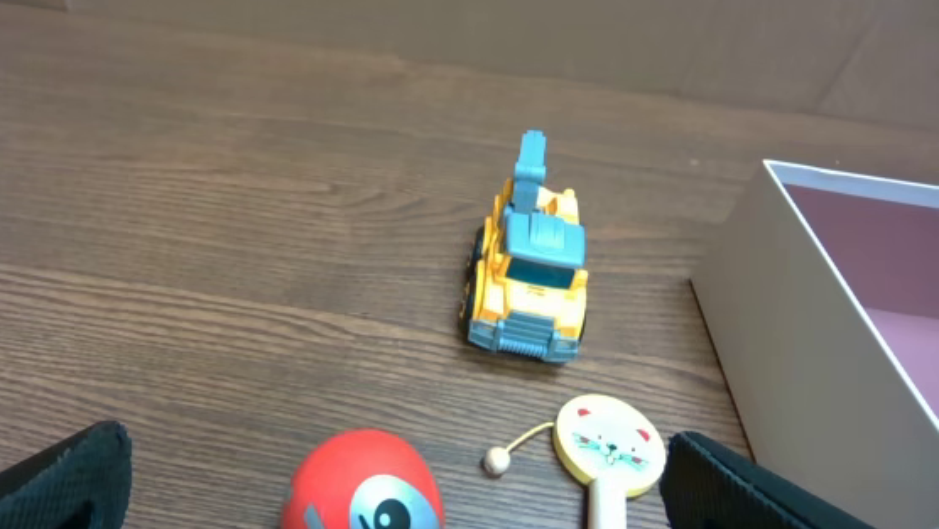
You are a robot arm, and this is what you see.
- Told to pick the object farther left in the photo, which should the robot choose: the truck or the round red toy?
- the round red toy
- Relative to the truck, is a leftward gripper move in the camera view a move toward or away from it?
- away from
- Of the truck and the round red toy, is the truck the one that isn't nearer the camera?
- yes
- Were both items moved onto the same ray from the camera without changing their distances, which would be the occluded one, the round red toy or the truck?
- the truck
